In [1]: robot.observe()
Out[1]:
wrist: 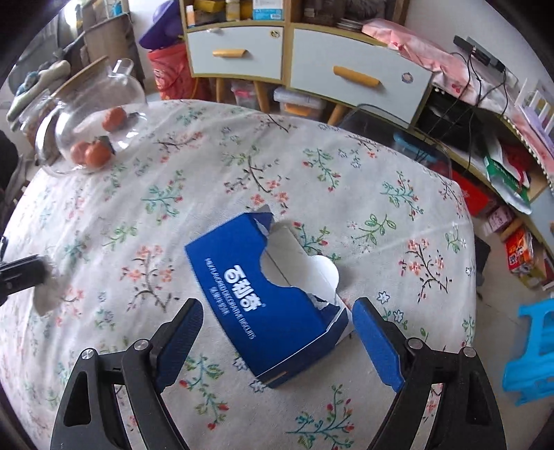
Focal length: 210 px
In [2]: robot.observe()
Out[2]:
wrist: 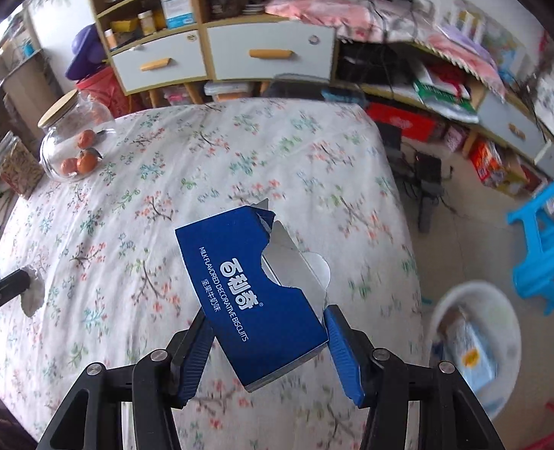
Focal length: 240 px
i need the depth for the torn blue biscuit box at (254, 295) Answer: 10.6 centimeters.
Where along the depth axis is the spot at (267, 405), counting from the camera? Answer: 14.5 centimeters.
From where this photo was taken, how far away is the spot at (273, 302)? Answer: 10.5 centimeters.
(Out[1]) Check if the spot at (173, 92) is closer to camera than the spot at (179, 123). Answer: Nope.
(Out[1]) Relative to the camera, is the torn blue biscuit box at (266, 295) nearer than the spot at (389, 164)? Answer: Yep.
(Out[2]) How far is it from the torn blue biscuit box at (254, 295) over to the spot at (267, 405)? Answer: 11.5 centimeters.
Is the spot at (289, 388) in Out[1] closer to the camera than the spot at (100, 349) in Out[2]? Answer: Yep.
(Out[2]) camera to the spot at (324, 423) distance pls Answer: 13.4 centimeters.
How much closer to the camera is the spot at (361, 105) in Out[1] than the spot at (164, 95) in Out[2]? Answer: 45.9 centimeters.
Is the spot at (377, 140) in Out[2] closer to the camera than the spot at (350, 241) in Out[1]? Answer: Nope.
